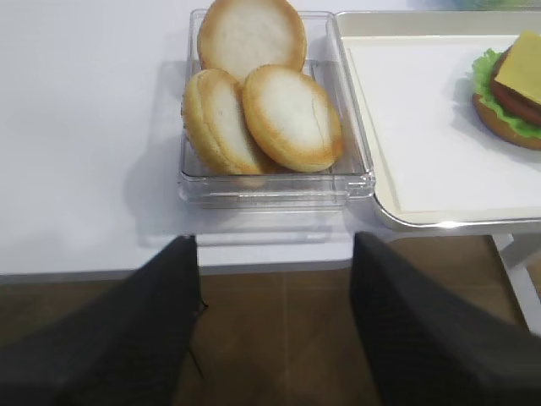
**Question:** How does the arm need to move the fingertips, in the gripper frame, to reach the yellow square cheese? No need to be exact.
**Answer:** 21 centimetres to the right, 3 centimetres up and 26 centimetres forward

